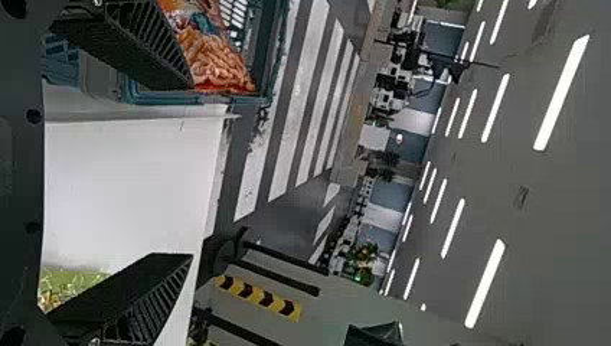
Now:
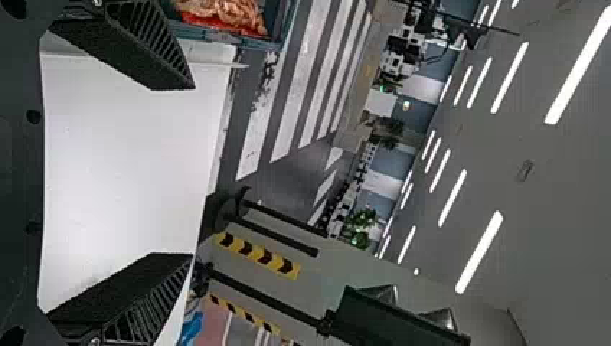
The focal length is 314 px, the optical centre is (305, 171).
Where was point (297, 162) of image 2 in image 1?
[295, 200]
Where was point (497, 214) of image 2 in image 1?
[499, 242]
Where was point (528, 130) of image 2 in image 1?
[518, 157]
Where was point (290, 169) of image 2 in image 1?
[288, 207]
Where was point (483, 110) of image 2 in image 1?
[474, 139]
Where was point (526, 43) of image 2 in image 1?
[507, 75]
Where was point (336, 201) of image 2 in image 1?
[337, 237]
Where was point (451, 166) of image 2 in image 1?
[449, 195]
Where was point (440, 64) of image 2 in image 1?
[429, 97]
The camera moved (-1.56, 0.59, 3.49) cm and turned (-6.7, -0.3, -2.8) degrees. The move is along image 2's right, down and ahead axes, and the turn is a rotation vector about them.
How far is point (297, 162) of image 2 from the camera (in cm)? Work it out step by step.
Match in image 1: (295, 200)
Lens distortion: small
Corrected for the turn = (295, 200) rotated by (6.7, 0.3, 2.8) degrees = (296, 163)
Parallax in x = 296 - 297 = -1 px, too small to triangulate
Depth: about 452.6 cm
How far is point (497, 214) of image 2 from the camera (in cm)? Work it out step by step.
Match in image 1: (499, 242)
Lens distortion: small
Corrected for the turn = (499, 242) rotated by (6.7, 0.3, 2.8) degrees = (494, 214)
Parallax in x = 494 - 497 = -3 px, too small to triangulate
Depth: about 385.8 cm
